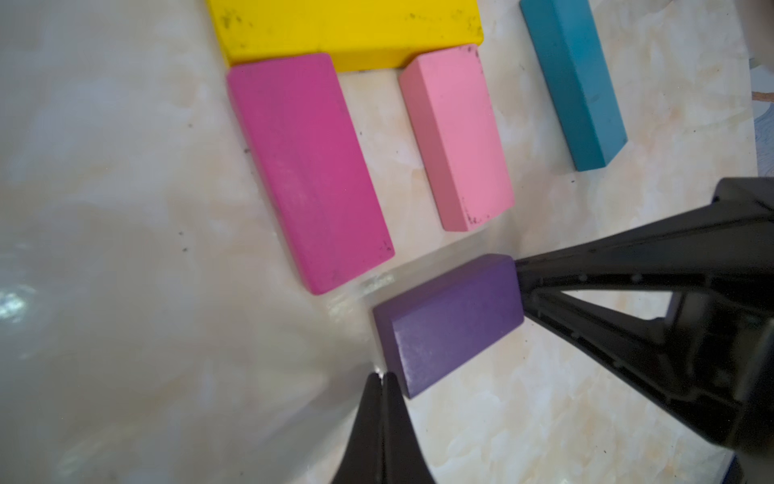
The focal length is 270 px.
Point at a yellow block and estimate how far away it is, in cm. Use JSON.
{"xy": [372, 34], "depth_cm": 8.1}
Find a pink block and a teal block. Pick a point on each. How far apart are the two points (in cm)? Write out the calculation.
Pink block: at (288, 105), depth ≈ 7.2 cm
Teal block: at (560, 21), depth ≈ 12.4 cm
Gap in the image plane ≈ 12.2 cm
Depth gap = 12.4 - 7.2 = 5.2 cm
Straight-line distance = √(gap in the image plane² + depth gap²) = √(12.2² + 5.2²) = 13.3 cm
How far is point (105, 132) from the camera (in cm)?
6.7
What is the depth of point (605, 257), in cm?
9.6
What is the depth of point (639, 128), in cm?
18.7
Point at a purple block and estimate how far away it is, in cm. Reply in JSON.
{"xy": [439, 323], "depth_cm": 9.2}
